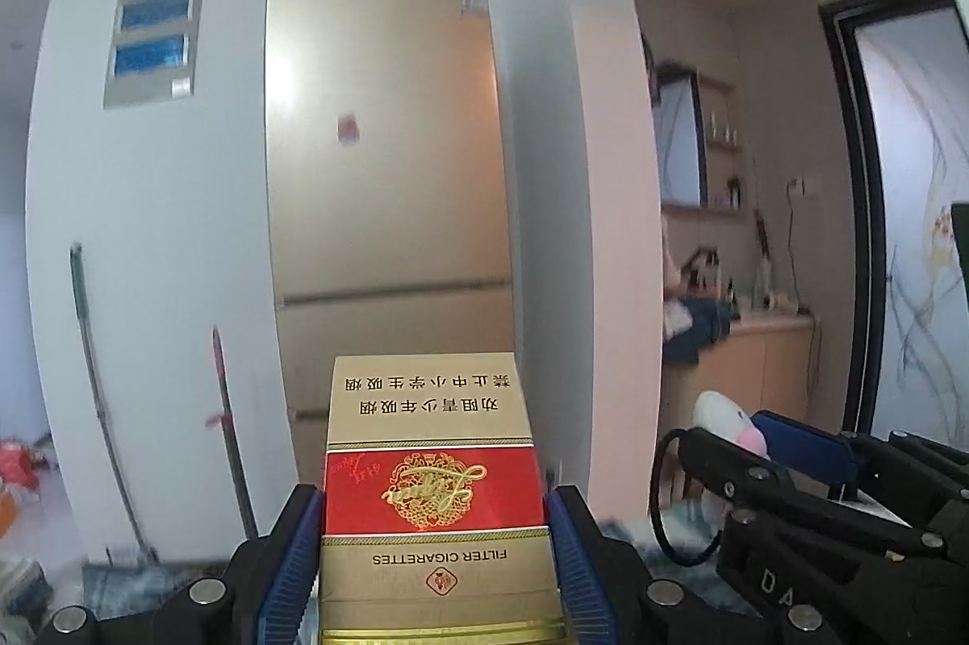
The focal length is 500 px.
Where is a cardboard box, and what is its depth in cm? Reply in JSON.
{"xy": [434, 555], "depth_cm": 10.8}
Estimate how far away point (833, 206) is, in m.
1.436
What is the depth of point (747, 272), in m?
1.857
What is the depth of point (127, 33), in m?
1.143
